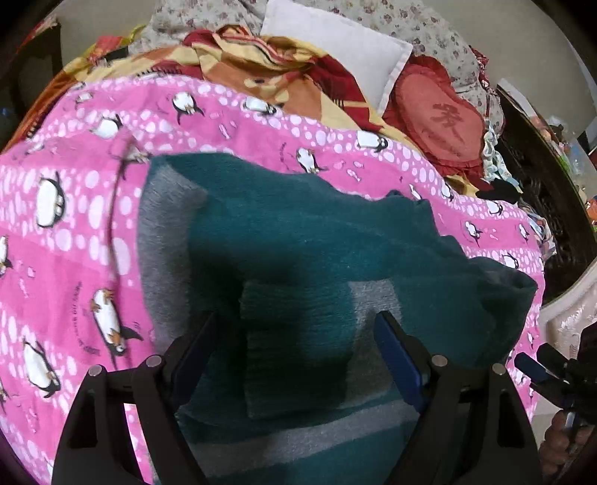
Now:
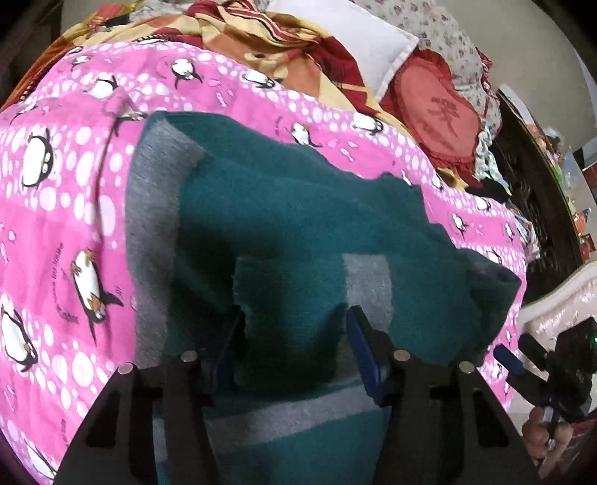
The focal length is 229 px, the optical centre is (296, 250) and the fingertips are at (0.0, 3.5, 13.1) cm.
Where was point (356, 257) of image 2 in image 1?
[364, 284]
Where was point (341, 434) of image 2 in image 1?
[360, 450]
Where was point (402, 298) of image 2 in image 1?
[411, 317]
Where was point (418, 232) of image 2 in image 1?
[428, 250]
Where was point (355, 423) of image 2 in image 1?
[374, 440]
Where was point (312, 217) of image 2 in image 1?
[319, 249]
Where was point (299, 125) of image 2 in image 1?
[303, 150]
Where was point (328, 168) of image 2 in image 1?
[334, 195]
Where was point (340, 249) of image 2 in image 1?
[347, 277]
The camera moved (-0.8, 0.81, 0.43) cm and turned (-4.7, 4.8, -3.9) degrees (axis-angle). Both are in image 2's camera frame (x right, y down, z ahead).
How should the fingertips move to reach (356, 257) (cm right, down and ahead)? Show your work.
In image 1: (364, 284)
Lens distortion: small
Corrected for the turn = (364, 284) rotated by (4.7, -4.8, 3.9) degrees = (341, 268)
Disparity in x = 341 - 356 = -15 px
Pixels from centre = 341 - 296 = 45 px
Depth = (focal length * move right - pixels from centre * move ahead) / disparity = (229 * (-0.8) - 45 * 0.43) / (-15) = (-183.2 - 19.35) / (-15) = -202.55 / (-15) = 13.5 cm
Right of the camera ≈ 3.7 cm
Down from the camera ≈ 0.4 cm
Offset = (right, down, depth) - fingertips = (3.7, 0.4, 13.5) - (0.0, 3.5, 13.1) = (3.7, -3.1, 0.4) cm
Between the fingers? no
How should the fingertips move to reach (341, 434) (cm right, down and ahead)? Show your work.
In image 1: (360, 450)
Lens distortion: too large to triangulate
Depth by eye ≈ 13.9 cm
Right of the camera ≈ 3.7 cm
Down from the camera ≈ 14.9 cm
Offset = (right, down, depth) - fingertips = (3.7, 14.9, 13.9) - (0.0, 3.5, 13.1) = (3.7, 11.4, 0.8) cm
Between the fingers? no
